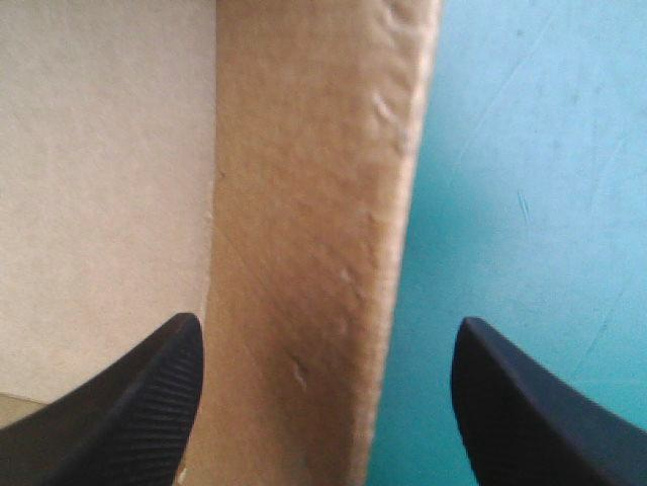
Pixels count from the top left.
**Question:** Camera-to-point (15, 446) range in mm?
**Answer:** ~67 mm

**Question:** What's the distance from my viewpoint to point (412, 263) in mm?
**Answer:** ~187 mm

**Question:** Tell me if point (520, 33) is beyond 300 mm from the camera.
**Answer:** no

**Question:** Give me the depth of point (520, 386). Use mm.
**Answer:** ~88 mm

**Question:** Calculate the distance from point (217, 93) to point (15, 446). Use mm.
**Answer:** ~131 mm

